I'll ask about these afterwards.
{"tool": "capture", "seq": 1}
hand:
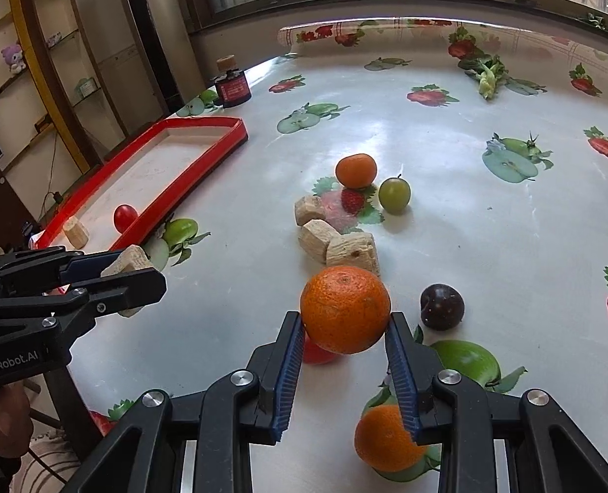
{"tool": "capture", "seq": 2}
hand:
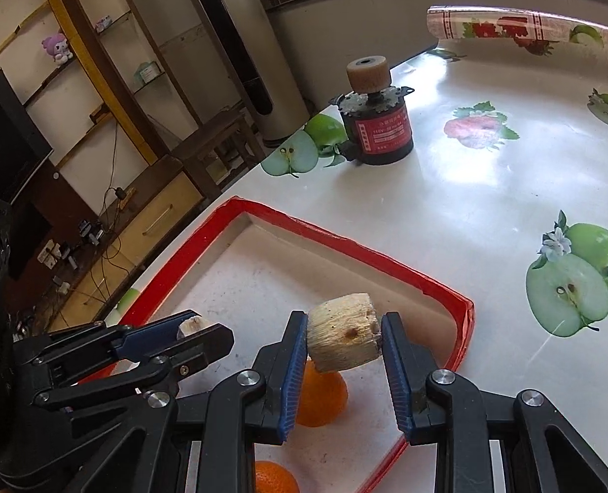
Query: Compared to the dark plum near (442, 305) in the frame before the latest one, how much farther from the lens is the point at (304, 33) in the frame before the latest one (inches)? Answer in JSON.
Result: {"value_in": 15.5}
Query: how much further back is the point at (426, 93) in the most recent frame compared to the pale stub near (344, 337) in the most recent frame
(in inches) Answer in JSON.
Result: {"value_in": 7.7}
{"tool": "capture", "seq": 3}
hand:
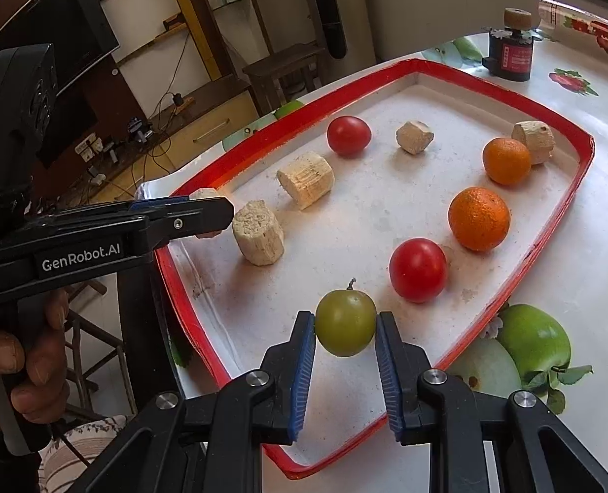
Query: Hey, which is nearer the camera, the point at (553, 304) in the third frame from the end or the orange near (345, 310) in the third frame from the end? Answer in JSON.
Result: {"value": "orange near (345, 310) in the third frame from the end"}
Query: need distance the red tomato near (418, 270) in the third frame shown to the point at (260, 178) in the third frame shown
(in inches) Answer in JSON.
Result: {"value_in": 6.0}
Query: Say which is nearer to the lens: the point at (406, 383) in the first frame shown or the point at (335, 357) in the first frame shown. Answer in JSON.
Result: {"value": "point at (406, 383) in the first frame shown"}
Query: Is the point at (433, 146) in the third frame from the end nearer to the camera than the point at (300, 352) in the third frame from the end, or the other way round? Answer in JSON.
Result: {"value": "point at (300, 352) in the third frame from the end"}
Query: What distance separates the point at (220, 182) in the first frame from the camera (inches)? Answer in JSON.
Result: {"value_in": 12.8}
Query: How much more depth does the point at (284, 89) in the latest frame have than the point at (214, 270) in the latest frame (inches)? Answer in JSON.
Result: {"value_in": 67.8}
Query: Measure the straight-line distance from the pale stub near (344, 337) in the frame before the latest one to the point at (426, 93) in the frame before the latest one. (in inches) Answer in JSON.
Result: {"value_in": 12.6}
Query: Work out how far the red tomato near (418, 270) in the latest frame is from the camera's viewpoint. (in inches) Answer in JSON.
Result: {"value_in": 5.2}
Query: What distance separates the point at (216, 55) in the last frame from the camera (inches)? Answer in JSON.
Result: {"value_in": 62.6}
